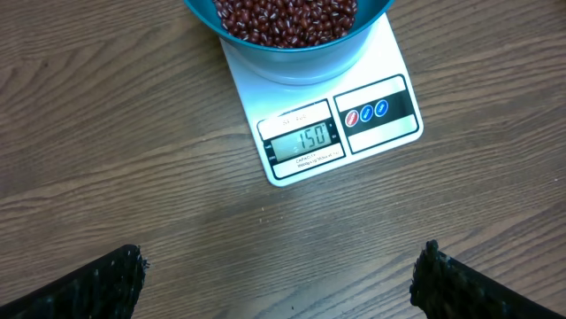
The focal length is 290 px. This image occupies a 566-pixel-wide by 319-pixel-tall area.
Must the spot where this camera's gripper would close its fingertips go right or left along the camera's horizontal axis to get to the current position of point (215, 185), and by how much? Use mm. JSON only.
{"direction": "left", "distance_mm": 65}

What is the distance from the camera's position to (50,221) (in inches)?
10.76

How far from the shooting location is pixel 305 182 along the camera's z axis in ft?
0.906

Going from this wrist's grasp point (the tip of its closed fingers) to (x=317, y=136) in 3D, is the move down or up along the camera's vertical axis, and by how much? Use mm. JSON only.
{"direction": "up", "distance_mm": 56}

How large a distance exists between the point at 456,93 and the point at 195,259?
11.83 inches

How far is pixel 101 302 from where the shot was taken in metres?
0.076

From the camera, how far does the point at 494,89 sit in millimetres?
282

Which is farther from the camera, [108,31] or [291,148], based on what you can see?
[108,31]

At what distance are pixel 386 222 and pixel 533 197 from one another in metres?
0.146

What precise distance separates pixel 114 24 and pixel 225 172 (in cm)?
18.7

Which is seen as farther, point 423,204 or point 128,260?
point 423,204

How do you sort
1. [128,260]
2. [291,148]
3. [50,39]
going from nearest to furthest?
1. [128,260]
2. [291,148]
3. [50,39]

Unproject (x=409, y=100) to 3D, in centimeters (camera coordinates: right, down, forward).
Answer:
(11.5, -5.5, 26.2)

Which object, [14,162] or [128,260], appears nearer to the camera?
[128,260]

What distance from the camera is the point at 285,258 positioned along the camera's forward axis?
27.2 centimetres

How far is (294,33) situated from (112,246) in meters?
0.254

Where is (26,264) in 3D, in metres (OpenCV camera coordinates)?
(-0.245, 0.099, 0.271)

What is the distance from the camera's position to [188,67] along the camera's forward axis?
0.282 metres

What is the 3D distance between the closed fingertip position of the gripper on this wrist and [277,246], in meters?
0.184

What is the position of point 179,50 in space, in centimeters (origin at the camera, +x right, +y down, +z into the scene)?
(-10.3, -10.9, 28.3)

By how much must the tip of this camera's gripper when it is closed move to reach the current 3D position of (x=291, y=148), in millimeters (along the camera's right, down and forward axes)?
(7, -45, 165)

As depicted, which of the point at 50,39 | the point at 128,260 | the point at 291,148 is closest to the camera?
the point at 128,260

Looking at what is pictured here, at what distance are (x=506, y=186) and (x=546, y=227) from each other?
0.054 metres

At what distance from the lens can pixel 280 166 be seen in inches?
10.26

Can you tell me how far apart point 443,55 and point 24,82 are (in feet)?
1.367

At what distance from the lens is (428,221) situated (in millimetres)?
275

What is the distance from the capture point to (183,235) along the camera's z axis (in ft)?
0.896
